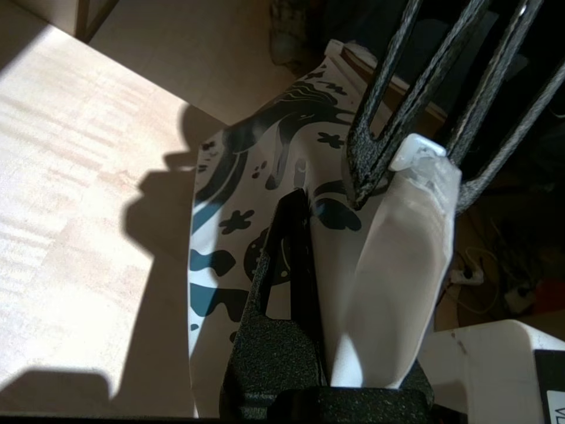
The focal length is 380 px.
<question>What's the distance from my viewpoint to the surface at (234,83)? (in m) Number only.</question>
<answer>1.352</answer>
<question>I'd like the distance from the camera to the surface at (136,389). (in m) Number only.</question>
<answer>0.197</answer>
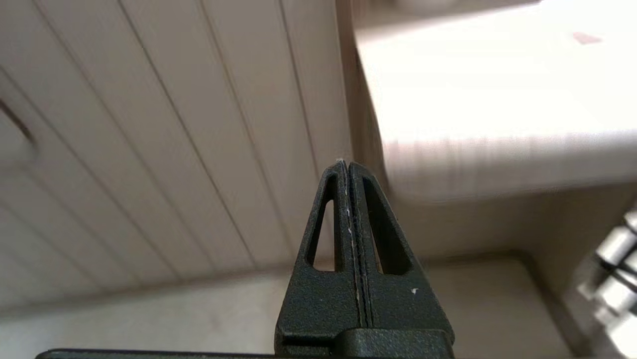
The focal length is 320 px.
<question>What's the distance from my viewpoint to the surface at (222,53)? (in m) Number only.</question>
<answer>0.461</answer>
<question>I'd like the distance from the camera to the surface at (131,14). (in m) Number only.</question>
<answer>0.445</answer>
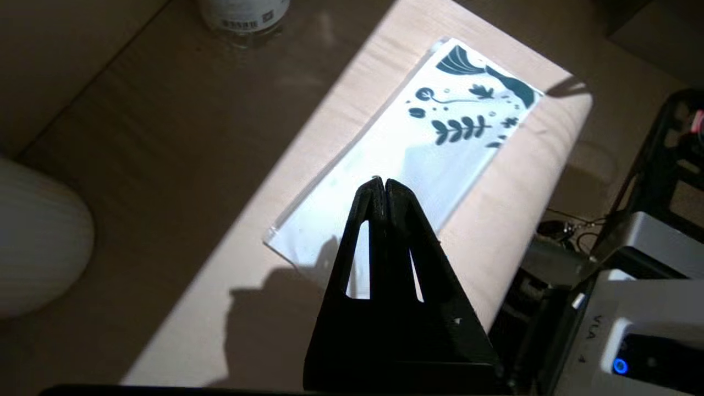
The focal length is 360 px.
<question>What's the distance from my viewpoint to the surface at (501,225)? (in m) Number only.</question>
<answer>0.277</answer>
<question>I'd like the distance from the camera to the surface at (658,314). (in m) Number only.</question>
<answer>0.340</answer>
